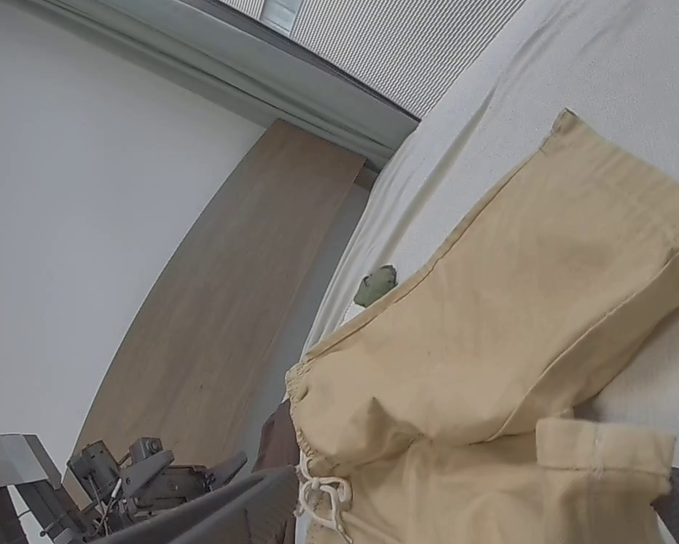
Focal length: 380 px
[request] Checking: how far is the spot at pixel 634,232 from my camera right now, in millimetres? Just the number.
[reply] 142
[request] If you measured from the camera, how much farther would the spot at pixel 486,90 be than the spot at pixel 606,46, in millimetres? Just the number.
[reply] 337
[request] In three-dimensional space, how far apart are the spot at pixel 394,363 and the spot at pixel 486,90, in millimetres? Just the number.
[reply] 505
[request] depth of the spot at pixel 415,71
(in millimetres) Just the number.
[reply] 1222
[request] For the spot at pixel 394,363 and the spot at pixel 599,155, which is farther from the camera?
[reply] spot at pixel 394,363
